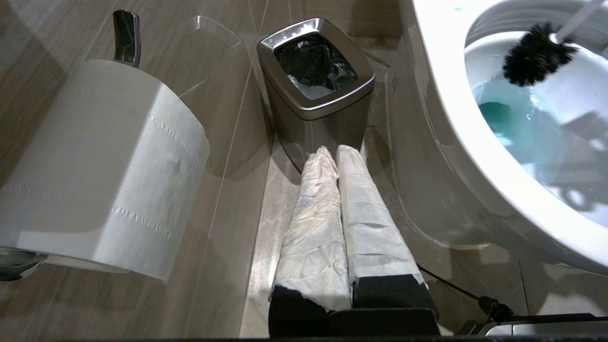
- what is distance of the toilet paper roll at [99, 166] to the camera
Give it in inches.
- approximately 5.8 in
- What is the distance between the camera and the spot at pixel [347, 18] in inches?
- approximately 42.2 in
- Out of the spot at pixel [510, 105] and the spot at pixel [402, 96], which one is the farther away?
- the spot at pixel [402, 96]
